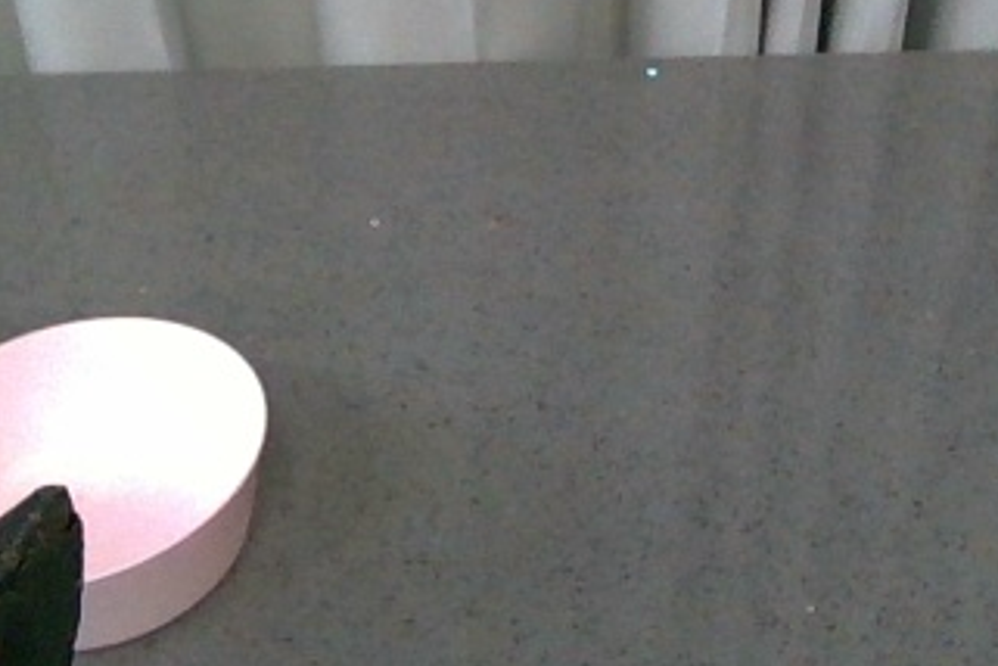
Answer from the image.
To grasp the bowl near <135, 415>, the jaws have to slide left.
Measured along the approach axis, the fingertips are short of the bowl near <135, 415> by 27cm.
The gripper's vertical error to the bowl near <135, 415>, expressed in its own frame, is 20cm down.
